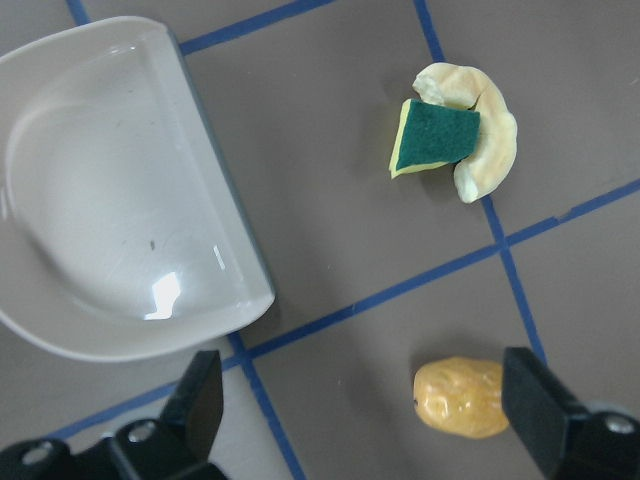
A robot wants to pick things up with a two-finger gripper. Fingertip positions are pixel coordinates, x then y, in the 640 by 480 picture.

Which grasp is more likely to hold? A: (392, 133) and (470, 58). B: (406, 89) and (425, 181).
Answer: B

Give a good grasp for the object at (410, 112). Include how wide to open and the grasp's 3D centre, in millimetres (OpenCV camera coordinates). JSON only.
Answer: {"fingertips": [[434, 175], [453, 61]], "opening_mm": 90, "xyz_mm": [92, -96, 373]}

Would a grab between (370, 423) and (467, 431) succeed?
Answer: No

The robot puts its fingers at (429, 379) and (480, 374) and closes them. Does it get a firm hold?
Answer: No

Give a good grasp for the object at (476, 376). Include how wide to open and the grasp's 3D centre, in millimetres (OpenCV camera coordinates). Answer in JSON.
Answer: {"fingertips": [[448, 345], [451, 435]], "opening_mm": 78, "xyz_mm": [100, 125, 384]}

